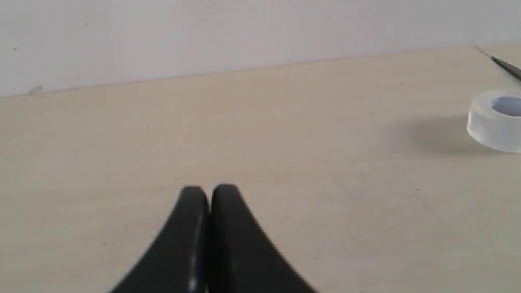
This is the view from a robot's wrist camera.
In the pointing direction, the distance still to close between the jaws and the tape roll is 311mm.
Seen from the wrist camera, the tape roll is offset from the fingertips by 263mm to the right.
